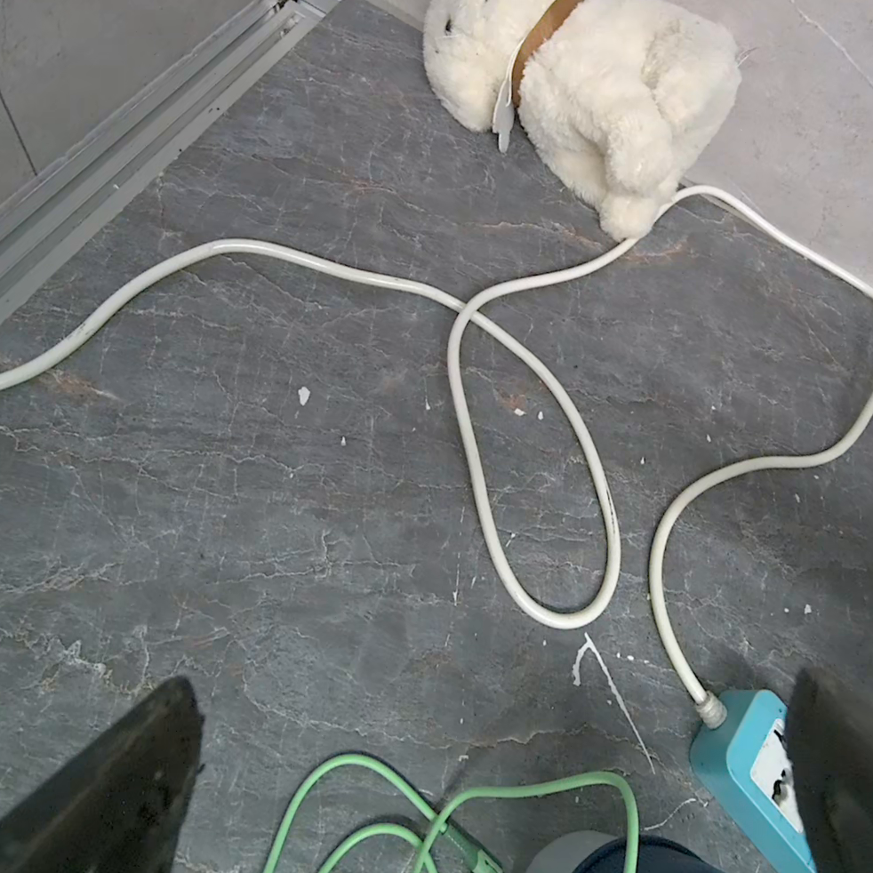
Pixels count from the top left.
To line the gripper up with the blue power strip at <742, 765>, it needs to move 12.1 centimetres right.
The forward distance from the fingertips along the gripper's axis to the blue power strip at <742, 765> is 11.7 centimetres.
